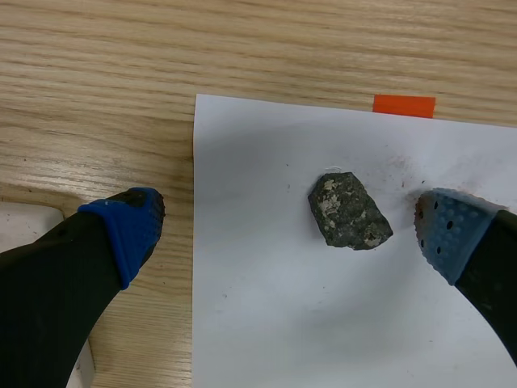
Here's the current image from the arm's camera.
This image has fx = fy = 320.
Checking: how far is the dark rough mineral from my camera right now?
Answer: Measured from the camera, the dark rough mineral is 10 cm away.
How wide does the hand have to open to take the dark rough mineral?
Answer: The real-world width of the dark rough mineral is close to 2 cm.
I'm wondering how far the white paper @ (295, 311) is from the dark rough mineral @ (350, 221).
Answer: The vector from the dark rough mineral @ (350, 221) to the white paper @ (295, 311) has a length of 6 cm.
